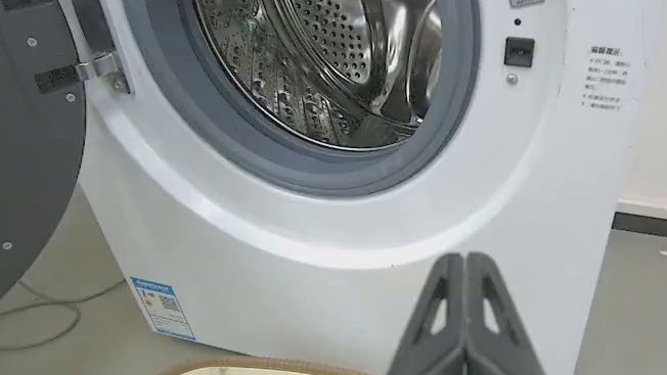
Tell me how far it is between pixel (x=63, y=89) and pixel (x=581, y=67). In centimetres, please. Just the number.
47.4

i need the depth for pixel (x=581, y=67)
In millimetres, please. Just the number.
350

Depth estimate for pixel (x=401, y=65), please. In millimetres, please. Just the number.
853

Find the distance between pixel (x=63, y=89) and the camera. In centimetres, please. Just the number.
55.1

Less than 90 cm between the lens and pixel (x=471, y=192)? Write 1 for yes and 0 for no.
1

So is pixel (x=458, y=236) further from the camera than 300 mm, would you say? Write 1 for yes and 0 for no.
1

